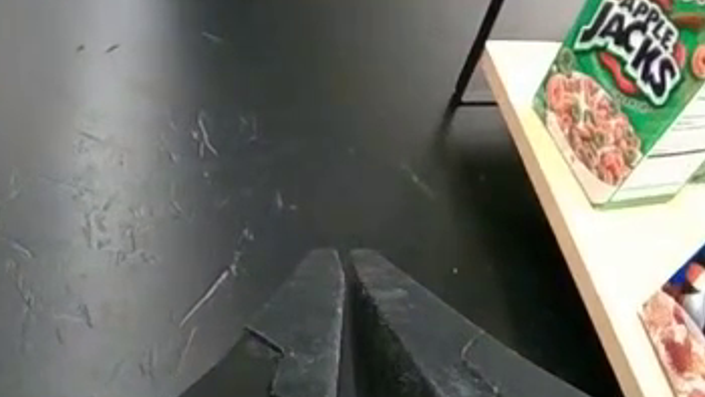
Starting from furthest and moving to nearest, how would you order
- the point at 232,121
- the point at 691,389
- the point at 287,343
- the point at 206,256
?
the point at 232,121, the point at 206,256, the point at 691,389, the point at 287,343

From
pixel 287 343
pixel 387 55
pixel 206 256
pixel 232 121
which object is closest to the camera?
pixel 287 343

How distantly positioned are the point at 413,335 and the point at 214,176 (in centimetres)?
28.0

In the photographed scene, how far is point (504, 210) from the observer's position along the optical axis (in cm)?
36.7

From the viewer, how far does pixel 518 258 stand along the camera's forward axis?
348 mm

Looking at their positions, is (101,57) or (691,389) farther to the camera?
(101,57)

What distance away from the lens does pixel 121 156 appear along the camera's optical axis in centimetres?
33.7

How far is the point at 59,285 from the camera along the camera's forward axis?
0.287 meters

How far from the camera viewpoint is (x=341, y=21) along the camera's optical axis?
44.1 centimetres

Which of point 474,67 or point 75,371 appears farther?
point 474,67

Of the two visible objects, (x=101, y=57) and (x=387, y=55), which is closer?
(x=101, y=57)

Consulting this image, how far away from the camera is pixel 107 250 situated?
0.303 meters

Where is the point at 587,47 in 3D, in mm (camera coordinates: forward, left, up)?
(316, -110, 72)

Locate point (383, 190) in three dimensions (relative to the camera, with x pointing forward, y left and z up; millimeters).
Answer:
(359, -16, 5)

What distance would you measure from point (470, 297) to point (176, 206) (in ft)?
0.502

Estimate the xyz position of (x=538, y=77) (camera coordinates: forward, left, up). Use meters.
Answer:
(0.372, -0.103, 0.067)

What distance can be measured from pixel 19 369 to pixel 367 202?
7.25 inches

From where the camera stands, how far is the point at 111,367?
0.886 feet

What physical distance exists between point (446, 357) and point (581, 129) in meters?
0.281

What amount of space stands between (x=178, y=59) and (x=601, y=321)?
10.69 inches

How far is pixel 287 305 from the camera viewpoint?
8.3cm

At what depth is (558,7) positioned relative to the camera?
1.646 ft

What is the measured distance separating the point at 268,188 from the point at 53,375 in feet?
0.453
